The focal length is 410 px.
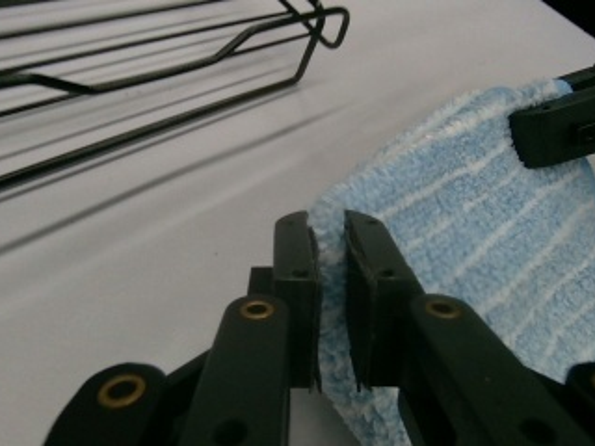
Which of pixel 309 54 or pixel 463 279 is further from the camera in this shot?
pixel 309 54

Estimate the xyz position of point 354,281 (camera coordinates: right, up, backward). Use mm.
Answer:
(13, -13, -90)

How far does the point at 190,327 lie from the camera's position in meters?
0.14

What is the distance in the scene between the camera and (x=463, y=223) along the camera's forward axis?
0.500 ft

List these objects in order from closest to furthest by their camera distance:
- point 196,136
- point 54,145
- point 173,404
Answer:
1. point 173,404
2. point 54,145
3. point 196,136

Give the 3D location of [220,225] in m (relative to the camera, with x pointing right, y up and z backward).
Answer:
(-0.032, -0.001, -0.164)

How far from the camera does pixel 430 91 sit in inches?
10.41

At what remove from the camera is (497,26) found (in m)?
0.35

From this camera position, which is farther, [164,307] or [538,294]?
[538,294]

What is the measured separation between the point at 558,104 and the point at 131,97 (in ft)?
0.59

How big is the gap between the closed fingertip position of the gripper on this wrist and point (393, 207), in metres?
0.03

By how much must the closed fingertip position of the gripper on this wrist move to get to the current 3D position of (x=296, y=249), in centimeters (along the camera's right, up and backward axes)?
(-0.6, 0.2, 2.4)

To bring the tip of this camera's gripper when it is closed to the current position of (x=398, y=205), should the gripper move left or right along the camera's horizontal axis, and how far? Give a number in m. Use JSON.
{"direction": "right", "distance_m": 0.027}

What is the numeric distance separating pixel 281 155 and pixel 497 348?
15.0cm

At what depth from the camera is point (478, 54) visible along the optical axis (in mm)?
313

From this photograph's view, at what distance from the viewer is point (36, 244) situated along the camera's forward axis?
0.453 feet

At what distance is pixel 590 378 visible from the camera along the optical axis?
2.25 inches

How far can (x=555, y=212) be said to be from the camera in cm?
17.6

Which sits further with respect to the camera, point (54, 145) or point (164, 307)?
point (54, 145)

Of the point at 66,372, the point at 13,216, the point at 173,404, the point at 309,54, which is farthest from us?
the point at 309,54

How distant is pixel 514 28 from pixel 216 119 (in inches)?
12.11

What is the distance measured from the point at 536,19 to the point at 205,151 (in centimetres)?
37.4

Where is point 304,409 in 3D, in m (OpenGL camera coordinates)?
(0.002, -0.062, -0.134)

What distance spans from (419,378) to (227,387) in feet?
0.11

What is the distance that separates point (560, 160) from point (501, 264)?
0.155ft

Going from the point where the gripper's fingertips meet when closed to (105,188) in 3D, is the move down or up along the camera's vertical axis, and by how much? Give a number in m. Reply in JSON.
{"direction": "up", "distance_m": 0.021}

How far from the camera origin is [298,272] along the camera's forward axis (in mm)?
81
